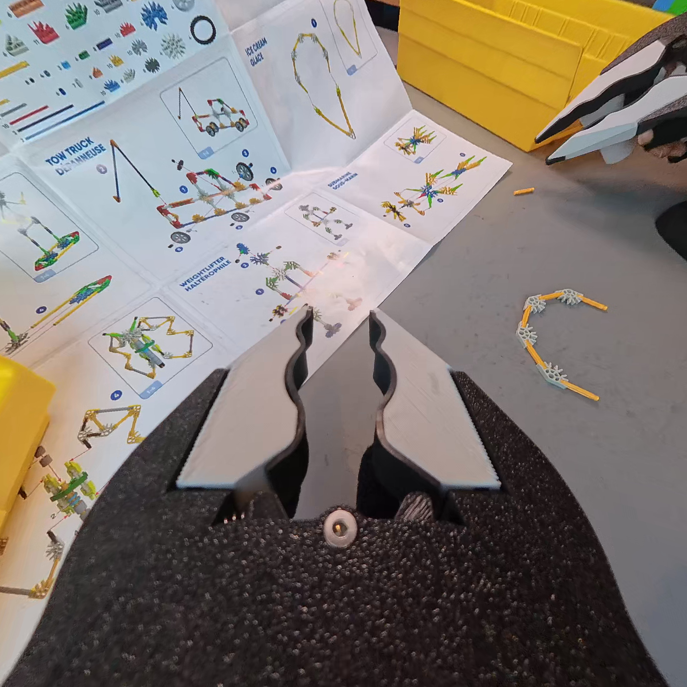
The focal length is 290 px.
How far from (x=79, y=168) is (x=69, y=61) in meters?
0.066

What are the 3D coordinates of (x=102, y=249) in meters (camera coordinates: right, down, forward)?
(-0.203, -0.079, 0.249)

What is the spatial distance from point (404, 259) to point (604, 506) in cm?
22.0

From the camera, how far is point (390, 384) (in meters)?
0.094

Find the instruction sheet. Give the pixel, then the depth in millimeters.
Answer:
(223, 220), 282 millimeters

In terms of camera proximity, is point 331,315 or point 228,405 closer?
point 228,405

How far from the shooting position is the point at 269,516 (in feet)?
0.187

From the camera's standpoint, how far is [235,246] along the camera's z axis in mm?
265

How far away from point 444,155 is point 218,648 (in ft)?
1.420

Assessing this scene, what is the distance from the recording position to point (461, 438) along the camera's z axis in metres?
0.073

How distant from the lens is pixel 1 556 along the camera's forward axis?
0.481 feet

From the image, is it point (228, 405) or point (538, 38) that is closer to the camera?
point (228, 405)

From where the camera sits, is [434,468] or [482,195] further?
[482,195]

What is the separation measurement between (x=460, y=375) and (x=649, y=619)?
0.590ft

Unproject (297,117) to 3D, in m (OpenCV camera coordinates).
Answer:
(-0.049, -0.239, 0.310)

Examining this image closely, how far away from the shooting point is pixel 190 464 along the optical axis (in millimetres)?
67

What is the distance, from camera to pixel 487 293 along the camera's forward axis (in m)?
0.252

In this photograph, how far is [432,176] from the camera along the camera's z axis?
33.5 cm

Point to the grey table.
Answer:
[628,503]
